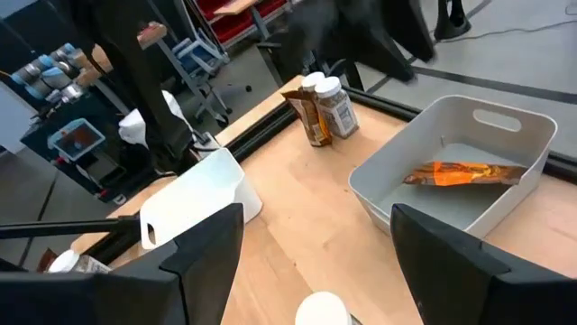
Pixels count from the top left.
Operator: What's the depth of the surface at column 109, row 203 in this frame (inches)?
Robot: About 101.1 in.
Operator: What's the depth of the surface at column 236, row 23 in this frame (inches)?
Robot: About 150.4 in.
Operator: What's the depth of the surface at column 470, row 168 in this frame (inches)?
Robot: About 13.6 in.
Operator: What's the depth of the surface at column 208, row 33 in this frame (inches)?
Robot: About 135.5 in.
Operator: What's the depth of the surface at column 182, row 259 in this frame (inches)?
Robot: About 2.5 in.
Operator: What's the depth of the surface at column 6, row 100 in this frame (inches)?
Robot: About 163.0 in.
